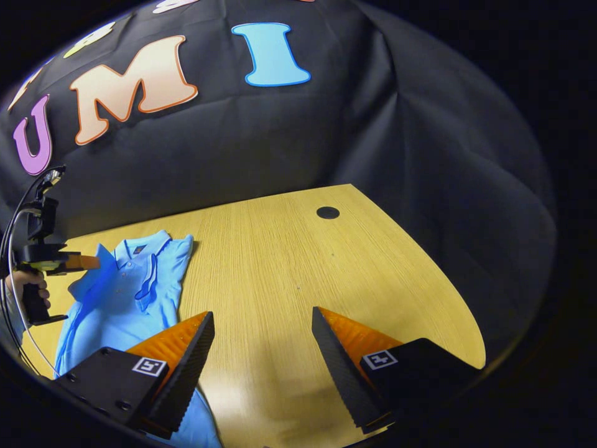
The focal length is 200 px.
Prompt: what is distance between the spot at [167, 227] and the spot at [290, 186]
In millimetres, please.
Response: 369

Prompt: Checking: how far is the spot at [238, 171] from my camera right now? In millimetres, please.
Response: 482

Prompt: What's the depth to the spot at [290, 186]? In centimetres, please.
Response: 56.5

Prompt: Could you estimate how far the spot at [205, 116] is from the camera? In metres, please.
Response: 0.367

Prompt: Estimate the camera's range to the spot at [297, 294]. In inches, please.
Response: 11.1

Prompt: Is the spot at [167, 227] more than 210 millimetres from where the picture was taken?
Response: yes

